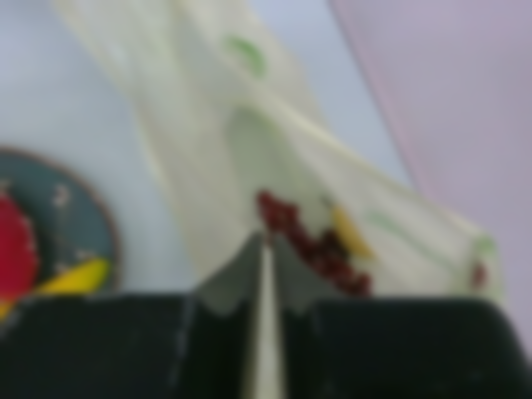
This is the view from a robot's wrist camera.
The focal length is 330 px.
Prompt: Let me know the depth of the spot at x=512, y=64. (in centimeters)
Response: 40.7 cm

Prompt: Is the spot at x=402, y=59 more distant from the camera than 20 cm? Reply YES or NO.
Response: YES

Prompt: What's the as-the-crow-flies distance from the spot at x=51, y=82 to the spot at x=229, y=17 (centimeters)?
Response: 24.0 cm

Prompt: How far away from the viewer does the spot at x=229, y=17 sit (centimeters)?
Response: 44.1 cm

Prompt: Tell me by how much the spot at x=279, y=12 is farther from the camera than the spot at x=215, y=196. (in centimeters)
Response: 11.0 cm

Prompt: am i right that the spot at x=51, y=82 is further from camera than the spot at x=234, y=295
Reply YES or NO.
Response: YES

